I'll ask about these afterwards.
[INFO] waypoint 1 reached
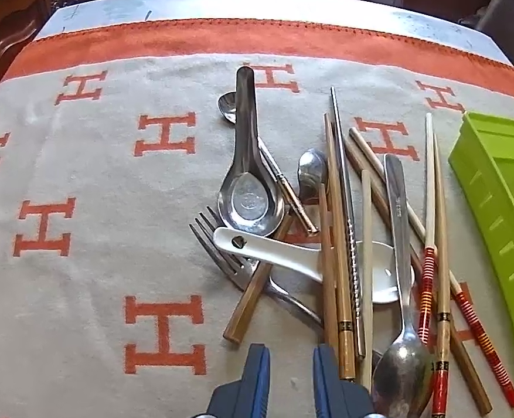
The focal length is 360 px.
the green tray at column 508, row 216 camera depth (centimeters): 20.1
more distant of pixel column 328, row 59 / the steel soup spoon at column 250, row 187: pixel column 328, row 59
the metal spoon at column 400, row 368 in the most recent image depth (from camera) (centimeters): 16.7
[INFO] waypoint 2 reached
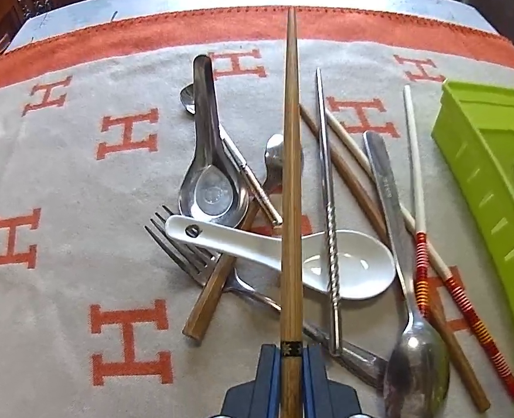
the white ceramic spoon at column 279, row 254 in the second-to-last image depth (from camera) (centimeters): 19.2
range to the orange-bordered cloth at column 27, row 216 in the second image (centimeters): 21.3
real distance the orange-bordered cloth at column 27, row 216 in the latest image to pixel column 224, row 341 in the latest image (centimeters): 16.1
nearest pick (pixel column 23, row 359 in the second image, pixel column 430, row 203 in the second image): pixel column 23, row 359 in the second image
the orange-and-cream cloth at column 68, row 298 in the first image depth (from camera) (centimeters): 19.2
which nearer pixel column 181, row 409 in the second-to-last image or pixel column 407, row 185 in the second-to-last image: pixel column 181, row 409 in the second-to-last image
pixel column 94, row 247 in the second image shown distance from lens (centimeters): 20.1
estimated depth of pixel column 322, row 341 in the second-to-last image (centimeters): 18.8
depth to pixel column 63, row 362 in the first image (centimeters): 17.1
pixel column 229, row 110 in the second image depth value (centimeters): 26.1
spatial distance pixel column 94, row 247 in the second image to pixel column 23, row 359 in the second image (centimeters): 8.1
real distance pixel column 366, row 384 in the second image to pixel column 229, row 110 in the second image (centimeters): 20.5
